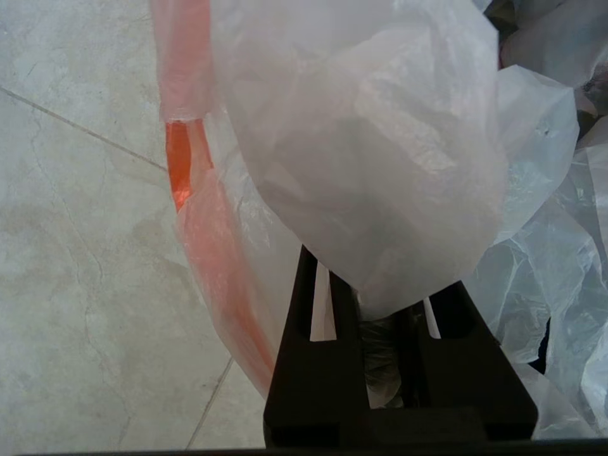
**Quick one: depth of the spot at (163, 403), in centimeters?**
42.7

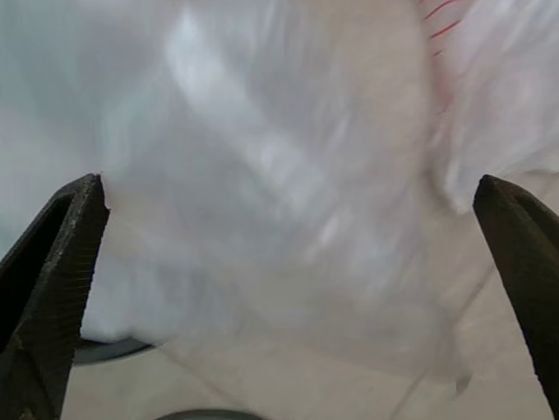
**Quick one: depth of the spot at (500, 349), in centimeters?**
50.2

